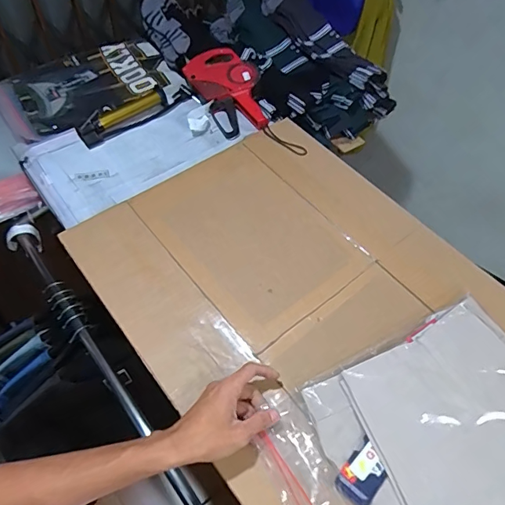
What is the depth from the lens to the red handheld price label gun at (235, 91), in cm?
91.7
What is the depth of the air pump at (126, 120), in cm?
88.6
